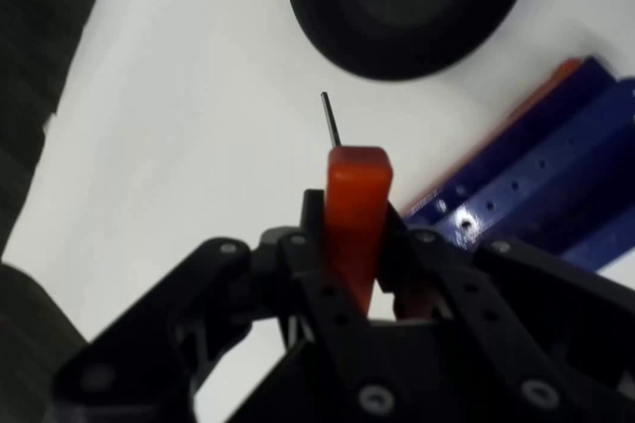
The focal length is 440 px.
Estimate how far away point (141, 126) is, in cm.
53.9
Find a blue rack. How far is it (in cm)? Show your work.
Pixel: (556, 188)
Edge pixels: (506, 128), (616, 257)
Size in the image = √((616 - 506)² + (257 - 128)²) = 170 px
Physical size ≈ 12.5 cm
Distance = focal length × physical size / size in the image = 440 × 12.5 / 170 = 32.4 cm
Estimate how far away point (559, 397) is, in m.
0.070
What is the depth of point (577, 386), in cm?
7.9
